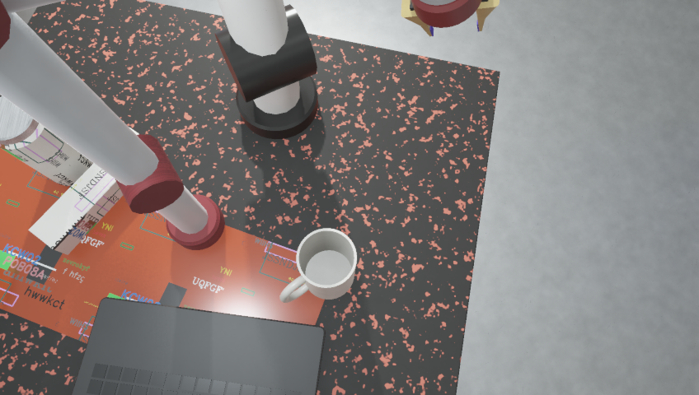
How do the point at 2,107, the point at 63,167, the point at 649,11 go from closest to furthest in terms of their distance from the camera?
1. the point at 2,107
2. the point at 63,167
3. the point at 649,11

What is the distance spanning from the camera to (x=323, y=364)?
0.590m

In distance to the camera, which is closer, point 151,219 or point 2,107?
point 2,107

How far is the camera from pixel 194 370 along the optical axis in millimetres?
572

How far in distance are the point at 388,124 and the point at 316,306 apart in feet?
0.983

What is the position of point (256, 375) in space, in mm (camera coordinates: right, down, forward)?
(-117, 225, 572)

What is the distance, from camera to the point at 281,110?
0.668 metres

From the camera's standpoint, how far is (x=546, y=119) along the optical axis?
5.176 ft

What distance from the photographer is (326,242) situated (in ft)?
1.941

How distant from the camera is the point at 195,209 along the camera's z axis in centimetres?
56.6

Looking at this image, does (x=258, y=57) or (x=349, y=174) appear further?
(x=349, y=174)

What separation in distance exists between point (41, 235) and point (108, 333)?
159 millimetres

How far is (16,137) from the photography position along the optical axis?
0.531 m

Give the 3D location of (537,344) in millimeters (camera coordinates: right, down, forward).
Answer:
(551, 430, 1324)

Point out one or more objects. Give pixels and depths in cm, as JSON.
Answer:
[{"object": "jar", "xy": [39, 146], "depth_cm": 56.1}, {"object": "box", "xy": [77, 210], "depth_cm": 61.4}, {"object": "mug", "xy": [323, 266], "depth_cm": 62.8}]

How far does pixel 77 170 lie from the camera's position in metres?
0.639

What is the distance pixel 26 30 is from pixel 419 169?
516mm

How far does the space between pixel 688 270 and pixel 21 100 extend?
5.613 feet
